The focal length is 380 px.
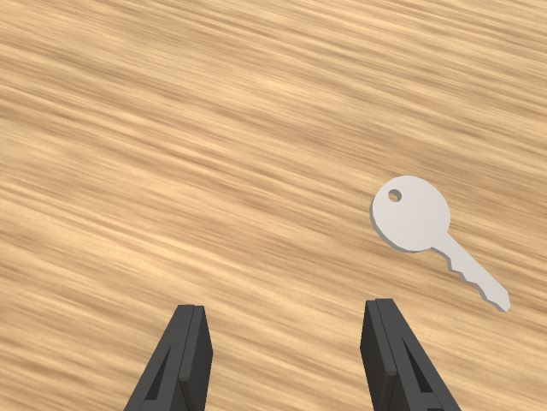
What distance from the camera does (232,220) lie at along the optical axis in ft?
0.35

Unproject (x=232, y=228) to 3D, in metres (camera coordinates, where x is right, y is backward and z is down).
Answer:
(-0.012, -0.107, 0.006)

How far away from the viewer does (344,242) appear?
0.351 ft

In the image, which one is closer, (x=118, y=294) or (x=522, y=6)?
(x=118, y=294)

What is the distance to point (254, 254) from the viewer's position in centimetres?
10.4

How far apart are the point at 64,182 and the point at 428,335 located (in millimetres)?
110

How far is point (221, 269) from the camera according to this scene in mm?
103

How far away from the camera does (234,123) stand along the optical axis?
0.12 meters

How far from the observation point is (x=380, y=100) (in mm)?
122

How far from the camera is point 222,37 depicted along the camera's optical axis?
0.418 feet

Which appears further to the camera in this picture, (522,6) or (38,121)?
(522,6)

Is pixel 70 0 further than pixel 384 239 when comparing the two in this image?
Yes

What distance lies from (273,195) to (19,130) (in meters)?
0.08

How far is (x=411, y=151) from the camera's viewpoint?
0.12 metres

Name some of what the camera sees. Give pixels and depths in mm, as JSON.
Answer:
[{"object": "key", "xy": [428, 230], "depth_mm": 106}]

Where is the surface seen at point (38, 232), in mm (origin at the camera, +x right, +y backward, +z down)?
(-65, -103, 7)
